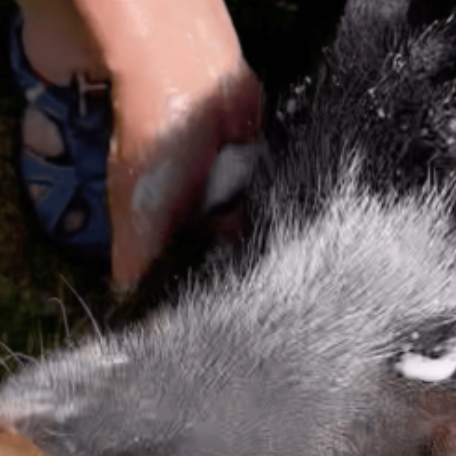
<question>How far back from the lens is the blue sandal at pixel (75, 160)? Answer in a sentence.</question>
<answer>The depth is 133 cm.</answer>
